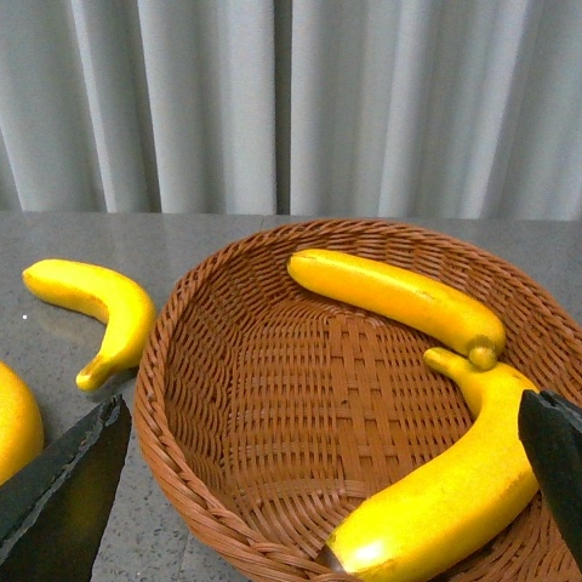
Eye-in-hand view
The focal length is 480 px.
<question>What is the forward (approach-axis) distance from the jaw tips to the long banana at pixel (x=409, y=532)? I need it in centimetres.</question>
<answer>4.8</answer>
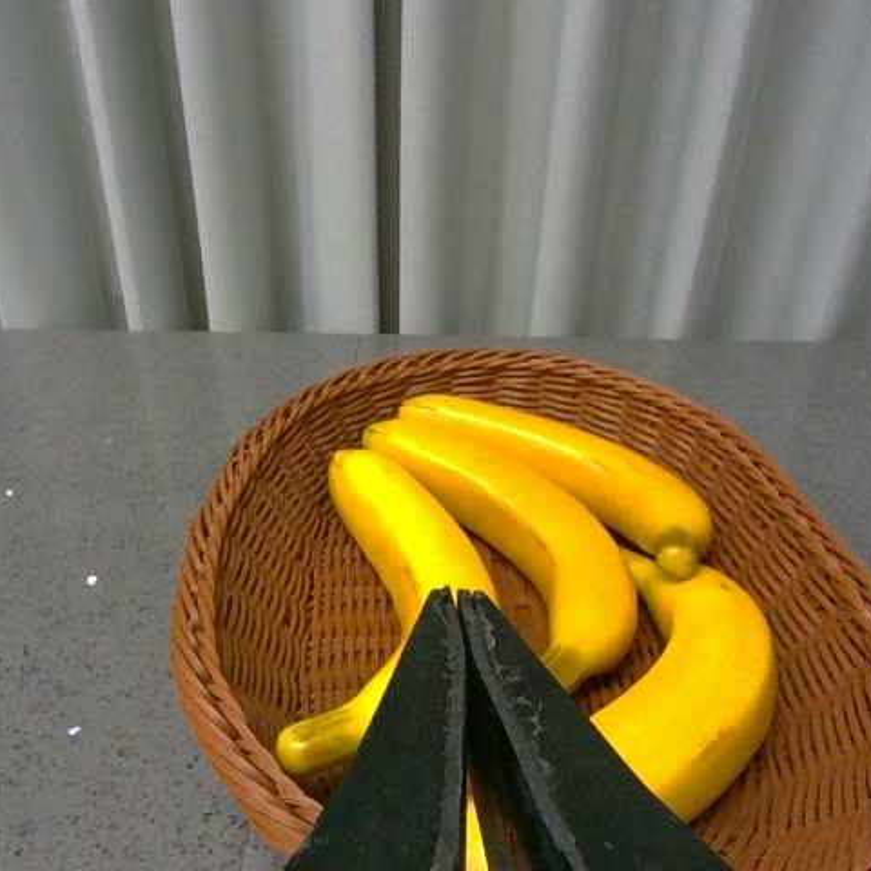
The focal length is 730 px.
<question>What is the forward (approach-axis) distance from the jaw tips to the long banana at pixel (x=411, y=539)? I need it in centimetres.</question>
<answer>18.2</answer>
